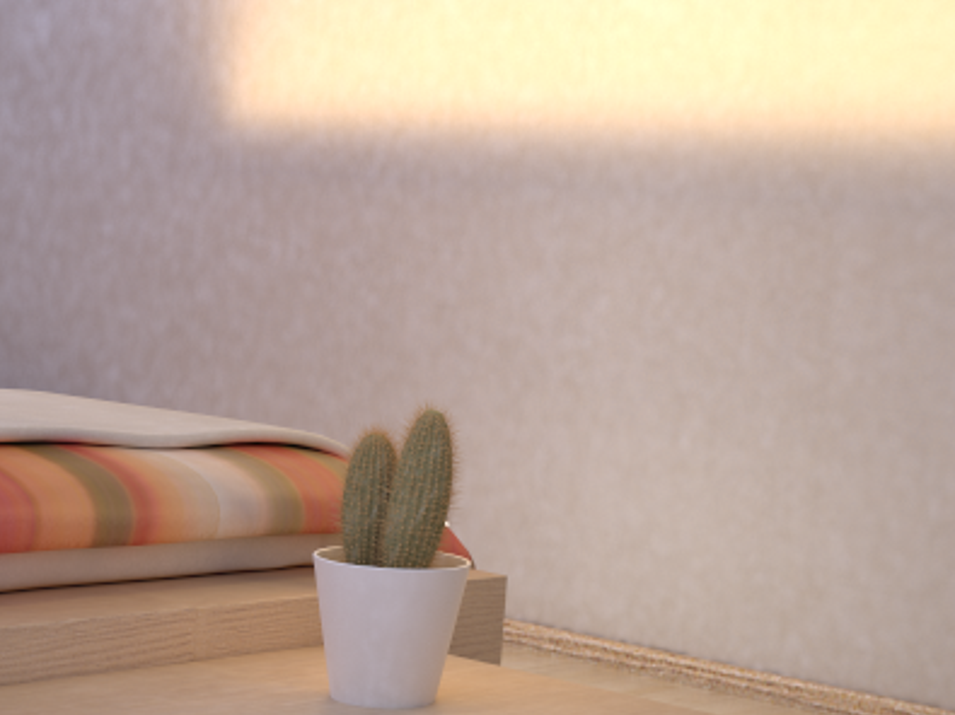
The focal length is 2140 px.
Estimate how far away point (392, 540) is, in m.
1.902
